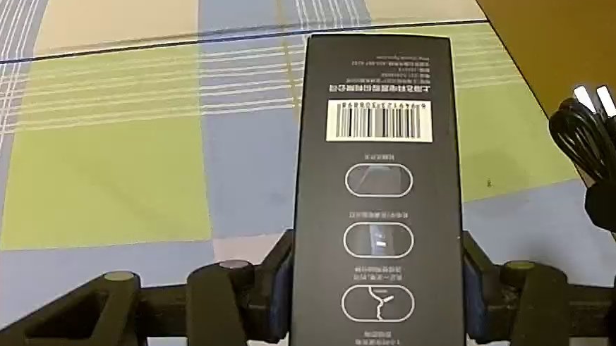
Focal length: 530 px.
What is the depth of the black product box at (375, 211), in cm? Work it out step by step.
True span ≈ 4.0 cm
Endpoints: (296, 211), (460, 211)
Apparent span = 460 - 296 = 164 px
Distance = focal length * true span / apparent span = 530 * 4.0 / 164 = 12.9 cm
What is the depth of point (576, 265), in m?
0.329
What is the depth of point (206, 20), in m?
0.415
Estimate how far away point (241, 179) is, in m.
0.334
